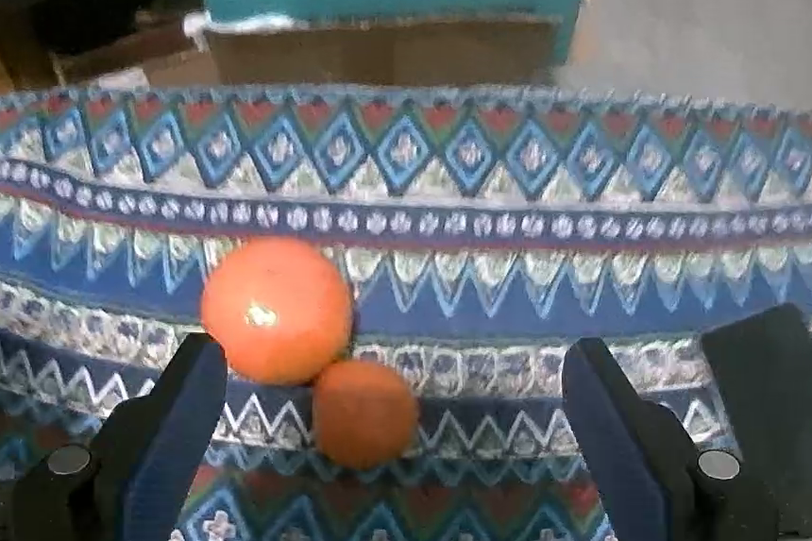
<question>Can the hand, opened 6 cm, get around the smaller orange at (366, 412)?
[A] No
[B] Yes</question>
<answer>[B] Yes</answer>
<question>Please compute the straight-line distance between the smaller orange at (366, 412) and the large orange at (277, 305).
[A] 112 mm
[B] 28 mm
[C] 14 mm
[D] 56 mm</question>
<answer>[D] 56 mm</answer>
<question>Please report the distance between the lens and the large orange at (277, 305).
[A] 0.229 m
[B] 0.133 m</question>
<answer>[A] 0.229 m</answer>
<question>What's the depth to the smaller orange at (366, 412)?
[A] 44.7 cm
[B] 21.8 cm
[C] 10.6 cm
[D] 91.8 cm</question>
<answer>[B] 21.8 cm</answer>
